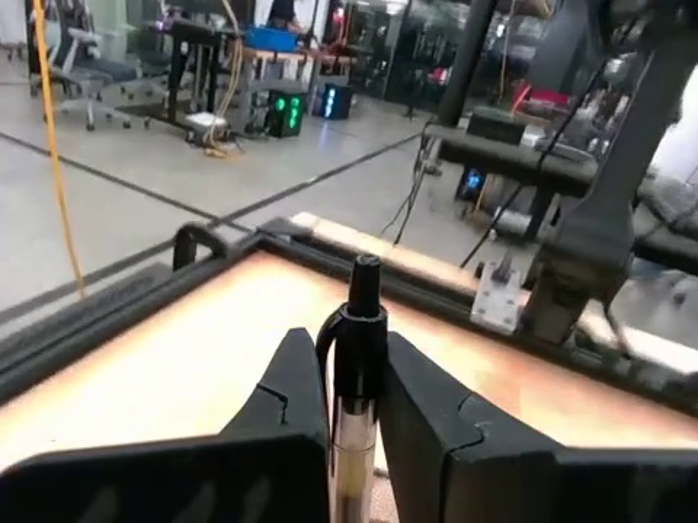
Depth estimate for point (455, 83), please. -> about 99.0 centimetres
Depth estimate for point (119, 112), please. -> about 379.0 centimetres
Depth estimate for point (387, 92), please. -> about 529.5 centimetres
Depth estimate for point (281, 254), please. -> about 60.2 centimetres
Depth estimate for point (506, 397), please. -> about 45.5 centimetres
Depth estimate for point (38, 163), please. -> about 278.8 centimetres
